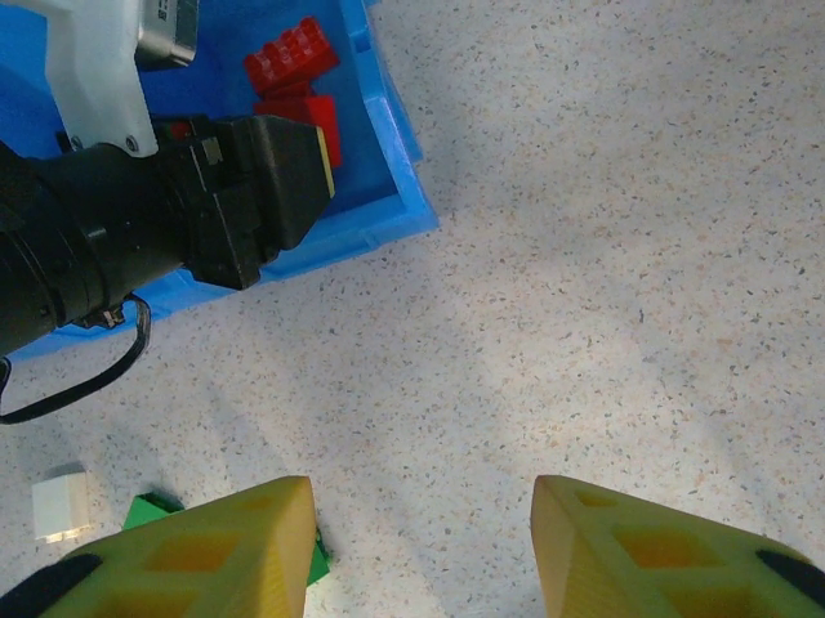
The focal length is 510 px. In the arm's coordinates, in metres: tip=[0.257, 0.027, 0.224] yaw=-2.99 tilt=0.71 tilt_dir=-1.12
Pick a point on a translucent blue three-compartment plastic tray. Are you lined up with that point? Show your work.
Translucent blue three-compartment plastic tray: at (379, 206)
Spot straight below the gripper: (509, 449)
Offset right in the image ≈ -0.061 m
Offset up in the image ≈ 0.134 m
Image right, in the arm's axes = (cos(yaw), sin(yaw)) = (cos(-2.99), sin(-2.99)) = (-0.989, -0.151)
Image up, in the arm's axes = (-sin(yaw), cos(yaw)) = (0.151, -0.989)
Move = offset right × image right + offset up × image up = -0.061 × (-0.989, -0.151) + 0.134 × (0.151, -0.989) = (0.081, -0.123) m
Goal = tip + move = (0.257, 0.027) + (0.081, -0.123) = (0.338, -0.096) m
Length of the move = √(0.081² + (-0.123)²) = 0.147 m
Lined up (within 0.02 m)? 0.147 ≥ 0.02, so no
